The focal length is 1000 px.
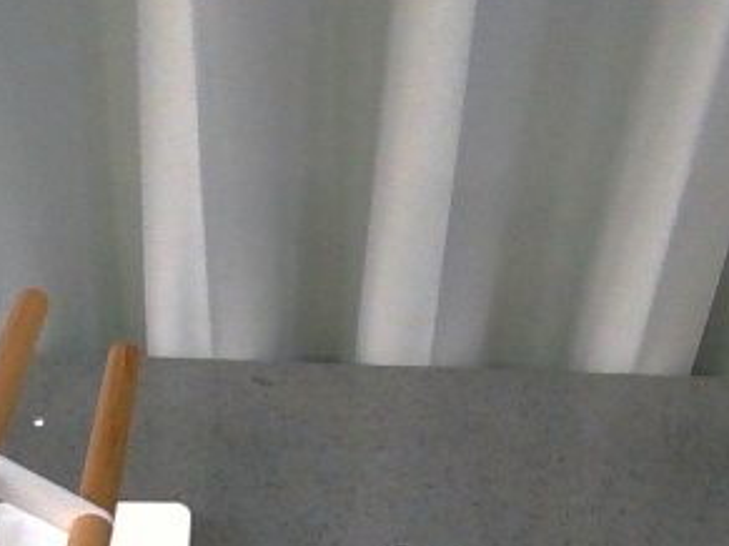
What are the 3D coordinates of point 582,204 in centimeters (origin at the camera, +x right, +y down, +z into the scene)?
(14.2, -4.3, 67.2)

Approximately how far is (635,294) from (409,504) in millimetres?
229

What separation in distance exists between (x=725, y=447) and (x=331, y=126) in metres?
0.32

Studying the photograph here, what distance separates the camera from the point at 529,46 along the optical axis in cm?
59.7

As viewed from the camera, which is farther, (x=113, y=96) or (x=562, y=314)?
(x=562, y=314)

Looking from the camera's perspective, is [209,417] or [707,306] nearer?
[209,417]

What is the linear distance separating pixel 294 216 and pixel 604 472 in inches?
9.77

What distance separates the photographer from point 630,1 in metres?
0.61

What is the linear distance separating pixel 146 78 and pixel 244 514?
0.26m

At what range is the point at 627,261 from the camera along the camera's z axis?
670mm

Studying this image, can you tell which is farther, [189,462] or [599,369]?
[599,369]

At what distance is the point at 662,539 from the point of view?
53.8 centimetres

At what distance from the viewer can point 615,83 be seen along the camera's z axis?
0.63 m

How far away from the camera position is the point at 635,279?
0.67 metres

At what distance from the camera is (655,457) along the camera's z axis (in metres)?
0.61

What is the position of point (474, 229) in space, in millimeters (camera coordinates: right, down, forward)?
(69, -26, 644)

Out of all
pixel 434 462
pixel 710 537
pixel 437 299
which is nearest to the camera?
pixel 710 537

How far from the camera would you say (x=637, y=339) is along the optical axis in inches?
27.00

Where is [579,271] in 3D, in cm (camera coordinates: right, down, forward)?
(14.6, 0.1, 69.3)

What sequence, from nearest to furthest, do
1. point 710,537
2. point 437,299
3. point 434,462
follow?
point 710,537 < point 434,462 < point 437,299

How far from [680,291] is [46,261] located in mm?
418

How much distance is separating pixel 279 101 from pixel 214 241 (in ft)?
0.31

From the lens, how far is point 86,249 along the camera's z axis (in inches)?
26.12
